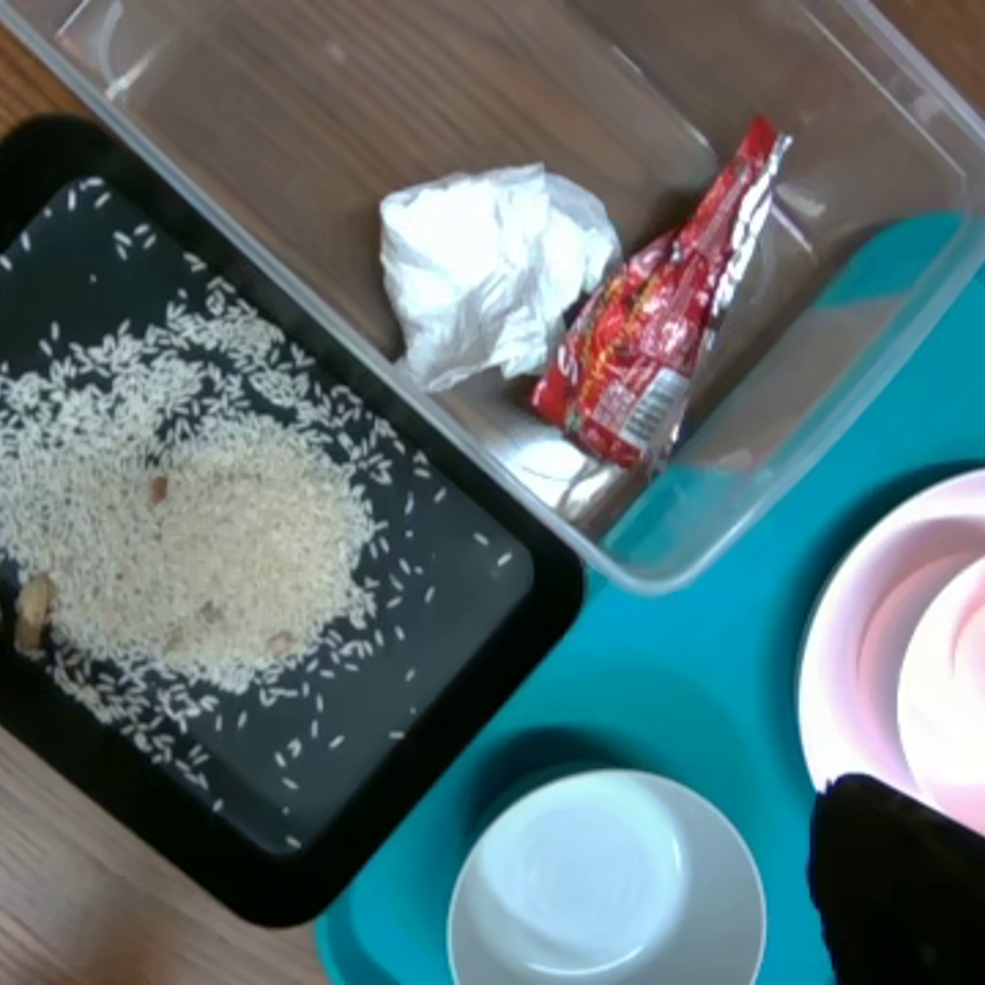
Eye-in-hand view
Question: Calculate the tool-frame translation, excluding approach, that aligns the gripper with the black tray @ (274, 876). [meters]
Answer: In the gripper's own frame, pointing the fingers straight at the black tray @ (274, 876) calls for a shift of 0.047 meters to the left and 0.225 meters down.

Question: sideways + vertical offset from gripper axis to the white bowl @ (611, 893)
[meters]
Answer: The alignment correction needed for the white bowl @ (611, 893) in gripper coordinates is 0.092 meters to the right and 0.240 meters down.

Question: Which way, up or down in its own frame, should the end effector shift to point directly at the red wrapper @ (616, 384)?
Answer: In the gripper's frame, pointing straight at the red wrapper @ (616, 384) requires the gripper to move down.

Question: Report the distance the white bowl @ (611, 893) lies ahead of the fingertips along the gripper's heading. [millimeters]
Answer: Around 189 millimeters to go.

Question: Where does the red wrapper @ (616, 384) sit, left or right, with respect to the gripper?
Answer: The red wrapper @ (616, 384)? right.

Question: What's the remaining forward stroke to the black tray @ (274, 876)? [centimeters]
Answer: The black tray @ (274, 876): 18.4 centimeters.

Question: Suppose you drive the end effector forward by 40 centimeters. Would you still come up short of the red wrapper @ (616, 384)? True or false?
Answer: False

